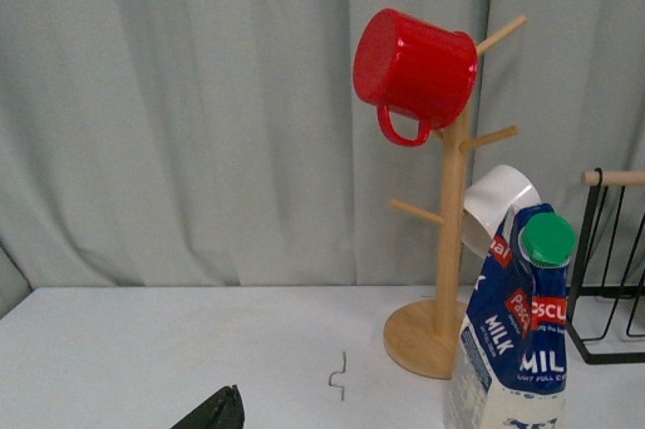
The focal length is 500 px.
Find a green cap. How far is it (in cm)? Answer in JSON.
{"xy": [547, 240], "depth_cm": 27.7}
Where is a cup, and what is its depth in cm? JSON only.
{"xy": [413, 65], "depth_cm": 34.0}
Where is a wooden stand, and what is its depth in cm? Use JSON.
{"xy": [422, 331], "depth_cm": 51.6}
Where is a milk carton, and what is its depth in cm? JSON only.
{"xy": [506, 398], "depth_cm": 31.0}
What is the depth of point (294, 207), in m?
0.54
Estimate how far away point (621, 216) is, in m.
0.53
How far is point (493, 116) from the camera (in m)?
0.49
